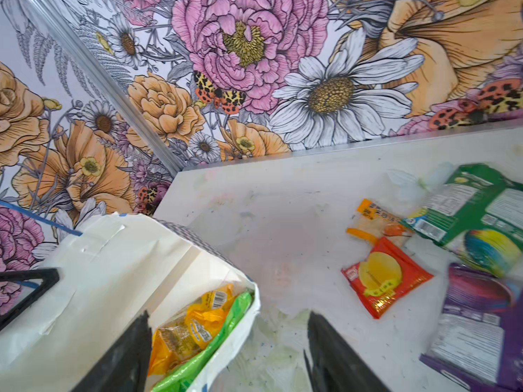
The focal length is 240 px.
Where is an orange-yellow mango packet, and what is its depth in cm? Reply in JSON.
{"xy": [377, 223], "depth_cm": 43.2}
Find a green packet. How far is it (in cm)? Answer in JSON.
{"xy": [485, 216], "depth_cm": 34.5}
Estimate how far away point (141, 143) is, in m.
0.888
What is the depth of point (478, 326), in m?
0.283
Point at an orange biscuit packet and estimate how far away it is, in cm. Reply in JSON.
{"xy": [384, 276], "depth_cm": 37.4}
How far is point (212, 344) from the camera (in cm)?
22.9
